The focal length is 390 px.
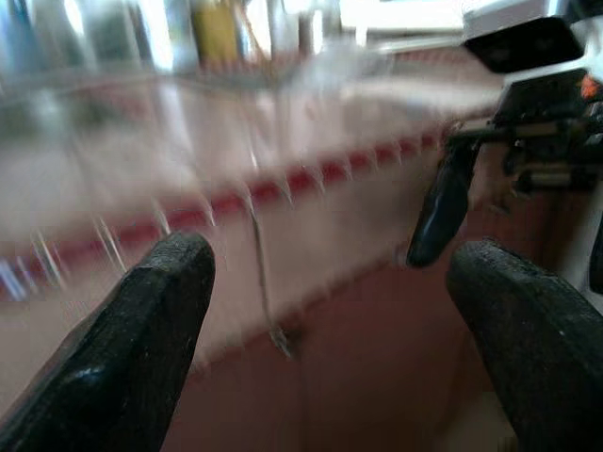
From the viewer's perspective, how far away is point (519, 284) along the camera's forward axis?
0.245 ft

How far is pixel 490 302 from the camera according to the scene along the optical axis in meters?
0.084

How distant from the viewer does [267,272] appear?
200mm

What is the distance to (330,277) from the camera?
0.236 m

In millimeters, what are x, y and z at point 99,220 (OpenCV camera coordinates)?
(-80, -2, 147)

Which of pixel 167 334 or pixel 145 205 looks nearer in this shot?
pixel 167 334

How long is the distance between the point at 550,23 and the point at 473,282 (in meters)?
0.131

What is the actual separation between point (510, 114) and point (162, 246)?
0.185 metres

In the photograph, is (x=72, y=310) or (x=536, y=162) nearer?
(x=72, y=310)

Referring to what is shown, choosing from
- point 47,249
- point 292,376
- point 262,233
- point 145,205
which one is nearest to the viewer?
point 47,249

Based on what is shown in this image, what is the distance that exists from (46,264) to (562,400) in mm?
152

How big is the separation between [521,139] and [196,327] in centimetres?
19.0

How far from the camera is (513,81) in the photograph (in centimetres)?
19.3

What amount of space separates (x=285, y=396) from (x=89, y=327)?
0.322m

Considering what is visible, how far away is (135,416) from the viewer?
0.061 metres

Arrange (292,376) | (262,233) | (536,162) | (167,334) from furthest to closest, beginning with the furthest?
1. (292,376)
2. (536,162)
3. (262,233)
4. (167,334)

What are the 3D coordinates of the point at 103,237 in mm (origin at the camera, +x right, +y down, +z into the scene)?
(-75, 5, 141)

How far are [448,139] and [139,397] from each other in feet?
0.696

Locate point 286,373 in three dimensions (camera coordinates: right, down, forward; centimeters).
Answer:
(-1.6, 13.0, 33.2)

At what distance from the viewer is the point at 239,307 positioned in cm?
20.0

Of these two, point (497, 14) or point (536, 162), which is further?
point (536, 162)

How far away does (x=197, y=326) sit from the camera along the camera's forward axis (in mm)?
92

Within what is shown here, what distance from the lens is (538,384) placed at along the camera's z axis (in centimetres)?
6.7
